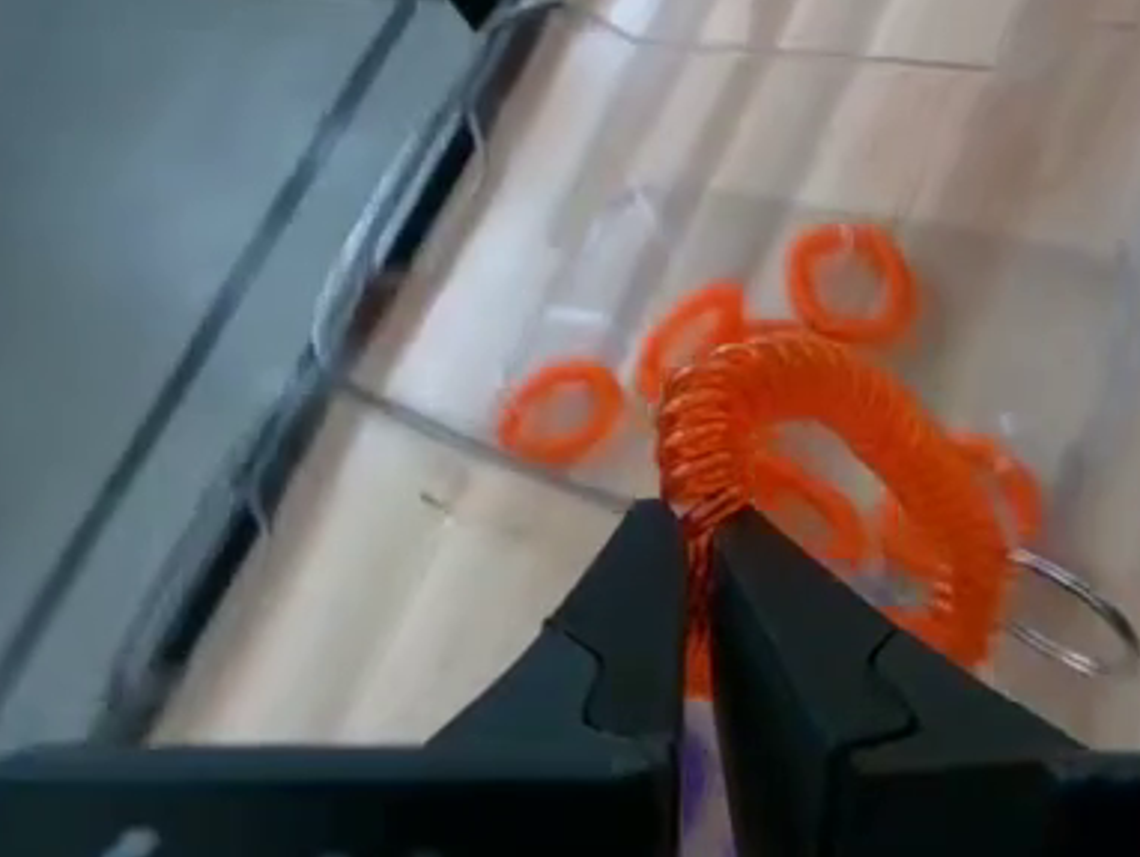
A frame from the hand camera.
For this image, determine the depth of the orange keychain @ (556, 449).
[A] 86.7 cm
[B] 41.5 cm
B
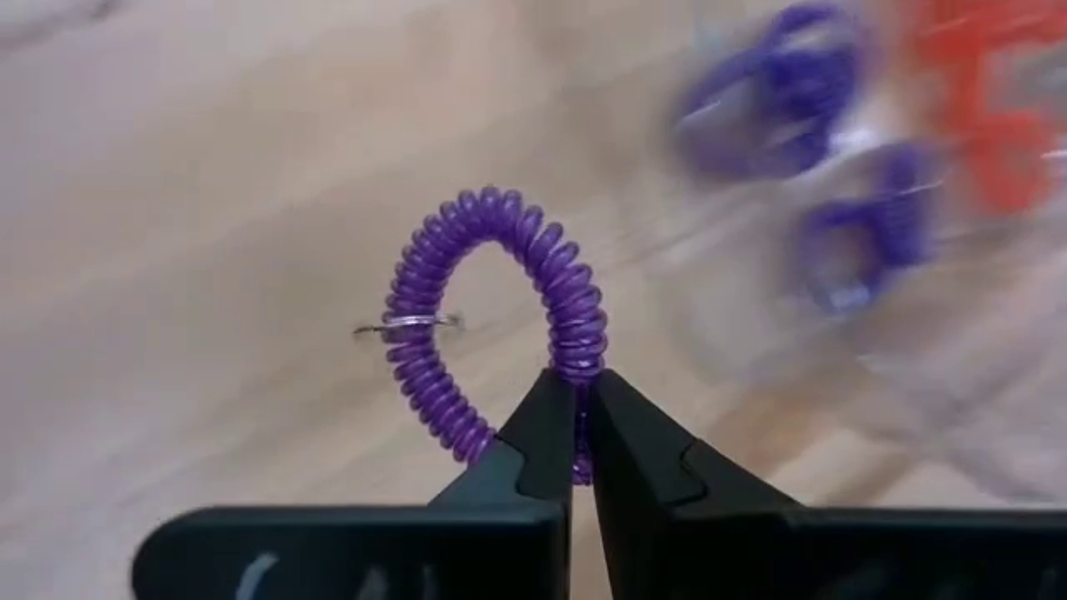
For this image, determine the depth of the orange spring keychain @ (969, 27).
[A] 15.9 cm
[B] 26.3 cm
B
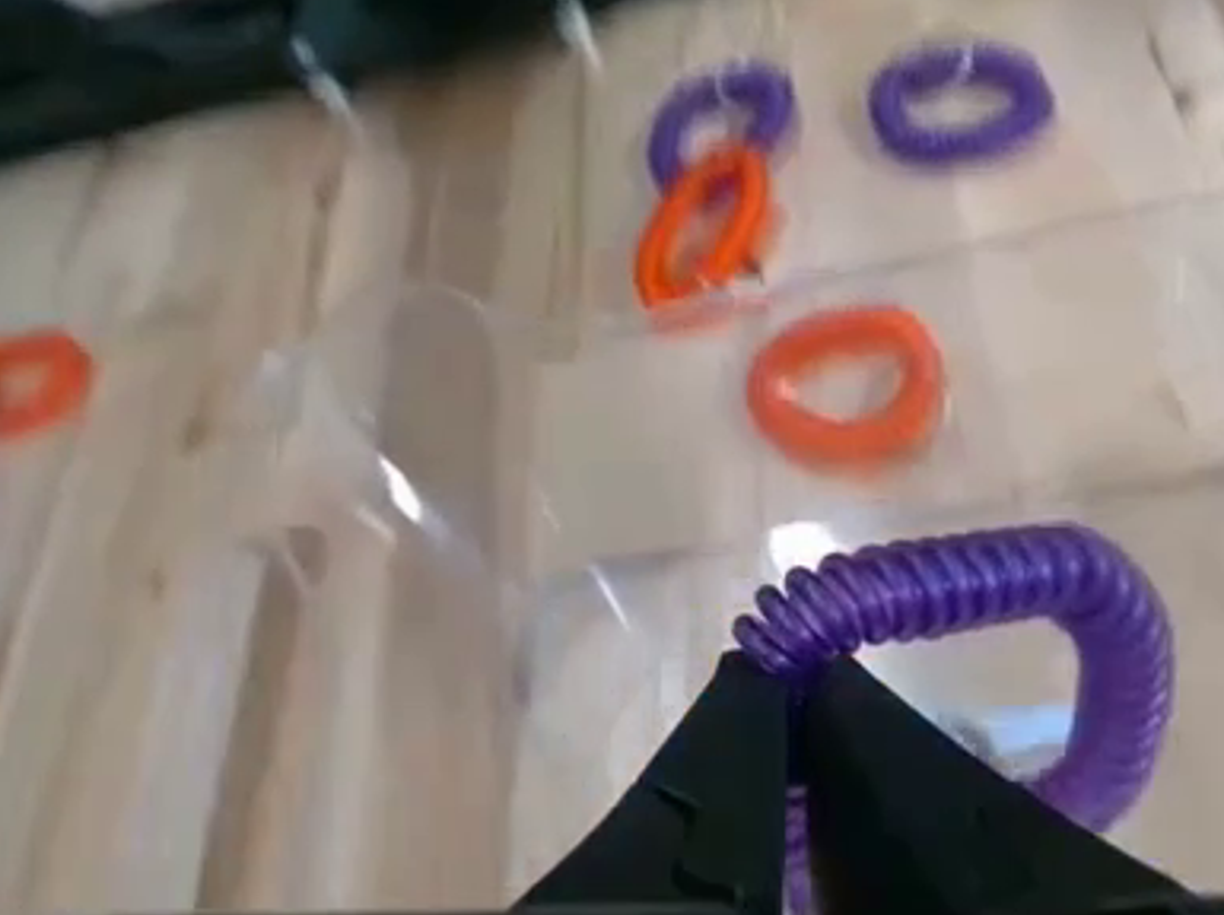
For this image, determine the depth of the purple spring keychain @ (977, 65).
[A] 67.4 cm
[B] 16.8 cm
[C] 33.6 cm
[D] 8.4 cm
C
